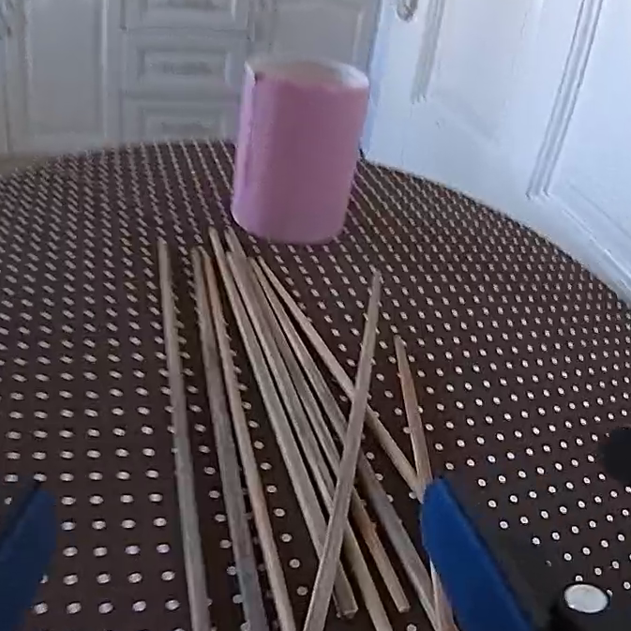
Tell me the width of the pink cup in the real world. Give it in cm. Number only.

7.9

